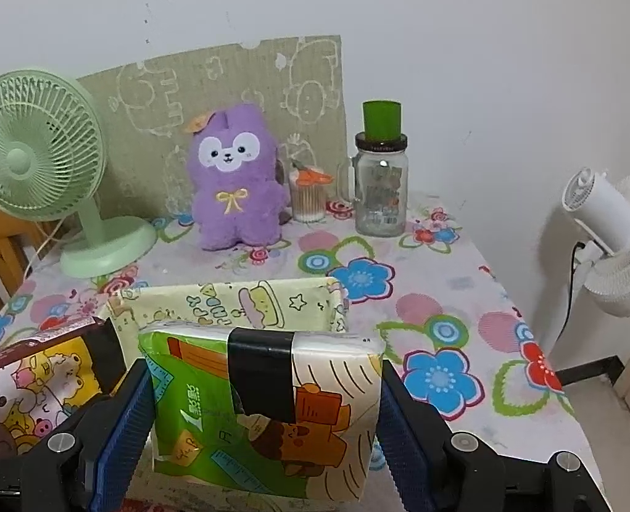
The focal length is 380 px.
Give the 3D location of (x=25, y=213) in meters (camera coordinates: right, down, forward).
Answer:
(-0.382, -0.061, 0.398)

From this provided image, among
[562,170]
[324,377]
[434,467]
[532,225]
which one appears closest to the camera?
[434,467]

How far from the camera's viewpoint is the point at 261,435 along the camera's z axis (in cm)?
9.8

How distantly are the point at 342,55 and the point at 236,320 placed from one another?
44.7 centimetres

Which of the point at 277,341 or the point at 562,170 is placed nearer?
the point at 277,341

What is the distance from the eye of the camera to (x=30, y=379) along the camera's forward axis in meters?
0.09

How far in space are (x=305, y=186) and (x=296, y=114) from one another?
0.13 m

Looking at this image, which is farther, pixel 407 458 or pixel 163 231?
pixel 163 231

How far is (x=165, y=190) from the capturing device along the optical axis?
62.7 centimetres

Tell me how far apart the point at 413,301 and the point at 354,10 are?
0.44 meters

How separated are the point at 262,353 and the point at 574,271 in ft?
2.33

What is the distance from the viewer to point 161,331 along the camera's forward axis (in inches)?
3.94

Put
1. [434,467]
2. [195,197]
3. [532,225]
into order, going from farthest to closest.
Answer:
[532,225] → [195,197] → [434,467]

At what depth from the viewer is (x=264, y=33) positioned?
0.51 metres

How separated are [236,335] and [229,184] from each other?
0.43m

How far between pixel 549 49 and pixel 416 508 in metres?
0.75

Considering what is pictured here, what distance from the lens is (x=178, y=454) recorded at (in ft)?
0.34

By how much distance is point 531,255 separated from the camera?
0.75m

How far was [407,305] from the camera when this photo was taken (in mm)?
413

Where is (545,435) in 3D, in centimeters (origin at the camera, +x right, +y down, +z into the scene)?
(20.3, 14.8, 25.6)

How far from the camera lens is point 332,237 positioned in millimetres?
548

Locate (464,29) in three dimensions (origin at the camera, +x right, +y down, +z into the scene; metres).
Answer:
(0.260, -0.370, 0.514)

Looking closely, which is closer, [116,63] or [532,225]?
[116,63]
